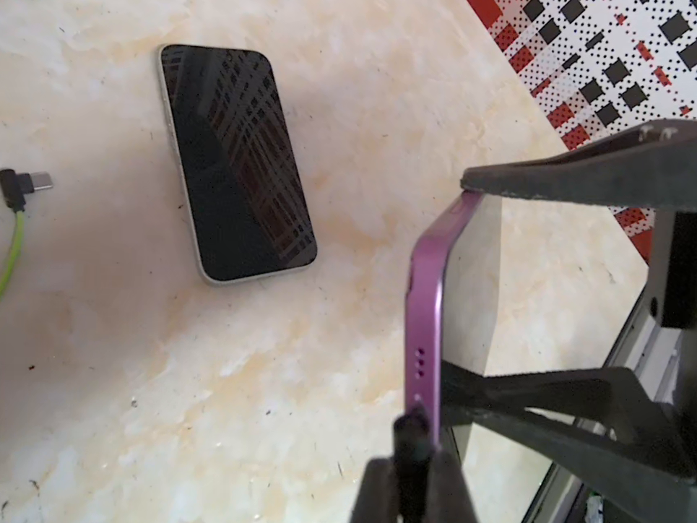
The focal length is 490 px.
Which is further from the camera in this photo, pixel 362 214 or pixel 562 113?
pixel 562 113

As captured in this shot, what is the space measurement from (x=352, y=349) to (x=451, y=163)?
0.179 metres

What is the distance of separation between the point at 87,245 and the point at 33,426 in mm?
79

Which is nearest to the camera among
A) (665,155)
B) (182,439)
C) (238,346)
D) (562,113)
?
(665,155)

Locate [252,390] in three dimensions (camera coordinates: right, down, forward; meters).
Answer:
(-0.049, 0.063, 0.278)

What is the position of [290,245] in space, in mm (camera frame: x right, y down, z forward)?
(-33, -10, 306)

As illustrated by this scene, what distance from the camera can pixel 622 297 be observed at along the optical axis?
450 millimetres

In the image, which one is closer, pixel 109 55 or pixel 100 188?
pixel 100 188

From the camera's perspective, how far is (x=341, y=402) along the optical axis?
298mm

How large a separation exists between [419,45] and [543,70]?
0.637ft

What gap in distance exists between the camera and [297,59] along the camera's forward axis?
1.192ft

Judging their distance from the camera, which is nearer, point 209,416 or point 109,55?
point 209,416

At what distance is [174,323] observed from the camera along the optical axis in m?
0.272

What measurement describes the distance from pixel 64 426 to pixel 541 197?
8.78 inches

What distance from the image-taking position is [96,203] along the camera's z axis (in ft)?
0.895

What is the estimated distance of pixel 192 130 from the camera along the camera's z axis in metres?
0.300

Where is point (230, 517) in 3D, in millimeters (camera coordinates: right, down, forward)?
(-54, 114, 258)

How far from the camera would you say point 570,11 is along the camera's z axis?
48.3cm

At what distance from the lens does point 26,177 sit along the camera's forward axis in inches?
10.22

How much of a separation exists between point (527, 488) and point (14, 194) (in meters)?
0.341

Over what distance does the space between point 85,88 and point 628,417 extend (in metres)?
0.310

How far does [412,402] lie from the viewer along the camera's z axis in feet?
0.358

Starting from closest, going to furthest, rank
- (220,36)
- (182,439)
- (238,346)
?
1. (182,439)
2. (238,346)
3. (220,36)
